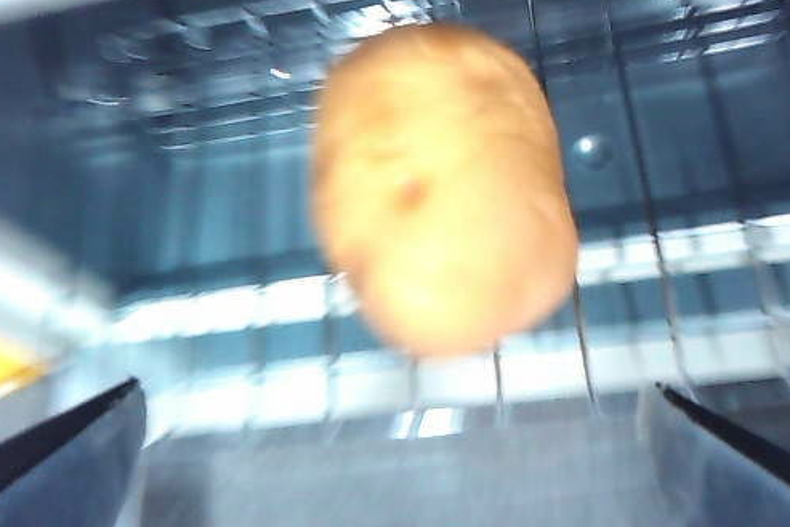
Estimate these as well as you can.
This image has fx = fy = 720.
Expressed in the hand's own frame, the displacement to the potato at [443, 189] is one centimetre to the right, three centimetres up and four centimetres forward.
